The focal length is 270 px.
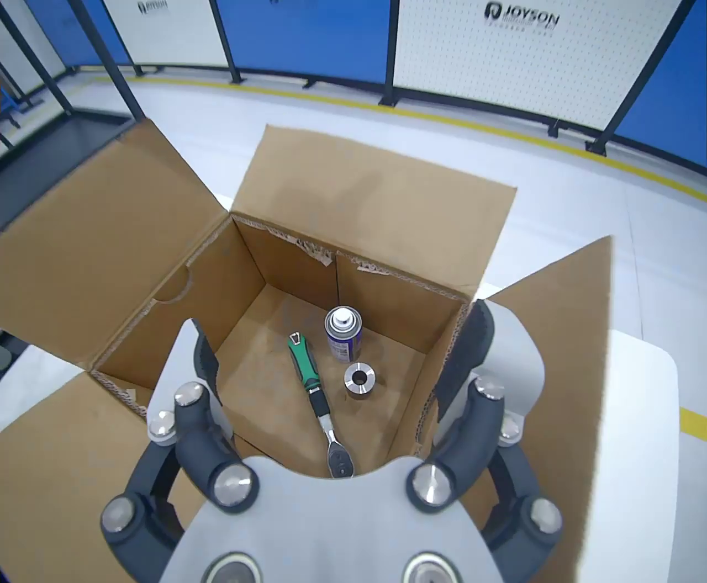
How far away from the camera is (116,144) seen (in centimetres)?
24.0

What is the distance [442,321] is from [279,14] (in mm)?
2670

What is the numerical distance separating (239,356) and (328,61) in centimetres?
246.6

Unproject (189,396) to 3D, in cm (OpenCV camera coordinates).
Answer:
(-4.3, 3.0, 7.6)

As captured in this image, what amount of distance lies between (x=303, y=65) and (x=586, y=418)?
2782 mm

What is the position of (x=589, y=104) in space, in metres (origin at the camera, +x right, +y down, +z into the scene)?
(1.503, -1.134, 1.449)

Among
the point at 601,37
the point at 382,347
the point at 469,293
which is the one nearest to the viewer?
the point at 469,293

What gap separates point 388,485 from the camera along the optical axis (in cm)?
5.9

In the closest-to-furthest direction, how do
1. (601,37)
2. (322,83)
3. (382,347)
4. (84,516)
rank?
(84,516), (382,347), (601,37), (322,83)

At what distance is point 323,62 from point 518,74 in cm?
141.4

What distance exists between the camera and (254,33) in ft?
6.653

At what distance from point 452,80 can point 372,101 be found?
61.5 centimetres

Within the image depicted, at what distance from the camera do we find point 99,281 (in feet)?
0.808

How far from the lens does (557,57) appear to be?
4.443ft

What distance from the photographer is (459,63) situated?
5.305ft

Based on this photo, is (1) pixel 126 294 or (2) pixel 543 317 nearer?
(2) pixel 543 317

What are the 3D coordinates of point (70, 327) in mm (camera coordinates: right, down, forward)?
(-245, 33, 233)

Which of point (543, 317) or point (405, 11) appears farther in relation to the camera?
point (405, 11)

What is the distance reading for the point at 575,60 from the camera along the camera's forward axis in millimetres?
1321

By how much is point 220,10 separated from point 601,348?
10.345 feet

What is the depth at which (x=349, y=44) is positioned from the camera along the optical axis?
183.3 cm

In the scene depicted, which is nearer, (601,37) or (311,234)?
(311,234)

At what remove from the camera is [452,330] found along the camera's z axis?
0.867 feet
